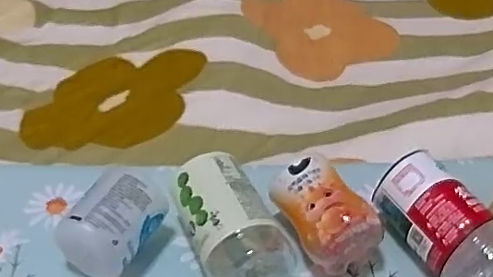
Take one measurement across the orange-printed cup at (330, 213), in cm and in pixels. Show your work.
Real size ≈ 5.6 cm
Opposite edges: (296, 235), (360, 195)
Size in the image = sqrt((360 - 296)^2 + (235 - 195)^2) = 75 px
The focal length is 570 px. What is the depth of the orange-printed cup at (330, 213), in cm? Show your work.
Depth = focal length * real size / size in the image = 570 * 5.6 / 75 = 42.6 cm
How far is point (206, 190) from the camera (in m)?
0.421
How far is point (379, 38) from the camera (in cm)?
100.0
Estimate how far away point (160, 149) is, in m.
0.785
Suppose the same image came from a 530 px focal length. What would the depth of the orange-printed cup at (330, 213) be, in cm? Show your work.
Depth = focal length * real size / size in the image = 530 * 5.6 / 75 = 39.6 cm
